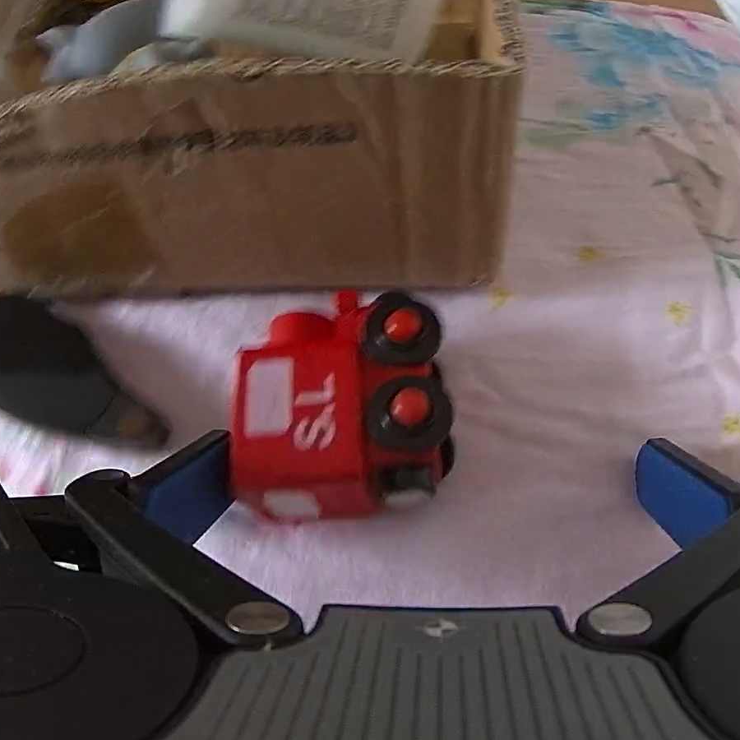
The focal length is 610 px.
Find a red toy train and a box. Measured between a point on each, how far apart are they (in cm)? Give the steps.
Red toy train: at (339, 409), depth ≈ 13.0 cm
Box: at (216, 174), depth ≈ 13.6 cm
Gap across the image ≈ 6.2 cm
Depth gap = 13.6 - 13.0 = 0.6 cm
Distance = sqrt(gap across the image^2 + depth gap^2) = sqrt(6.2^2 + 0.6^2) = 6.2 cm
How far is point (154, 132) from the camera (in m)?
0.125
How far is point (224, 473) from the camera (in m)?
0.126
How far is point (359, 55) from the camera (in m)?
0.178
